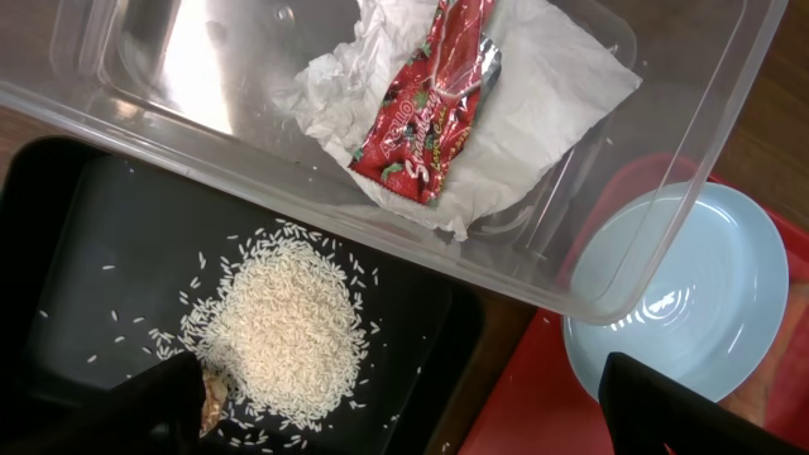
Q1. left or right of the jaws: the black tray located at 76,216
A1. left

Q2. Find the left/right offset of the wrapper paper located at 436,103 relative to the tips of the gripper.
A2. right: 1.9 centimeters

Q3. I need the approach-axis distance from the fingertips to the wrapper paper located at 436,103.
A3. 17.4 centimeters

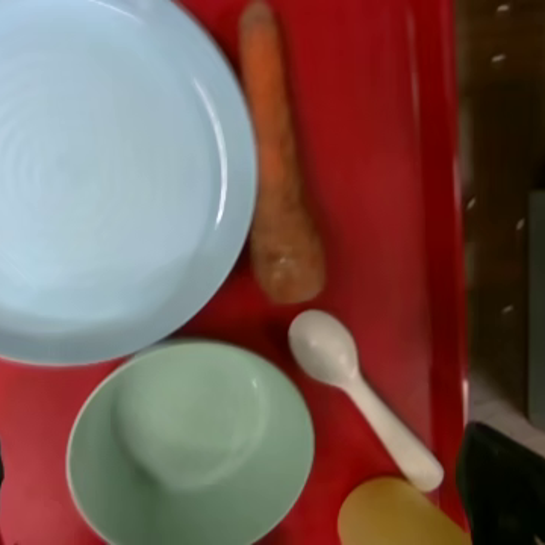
Q4. left or right of the jaws: the spoon located at 361,395
A4. right

Q5. Find the left/right offset of the plate located at 43,168 relative to the tips of the gripper.
A5. left: 9.2 centimeters

Q6. I need the approach-axis distance from the fingertips to the spoon located at 361,395.
A6. 15.6 centimeters

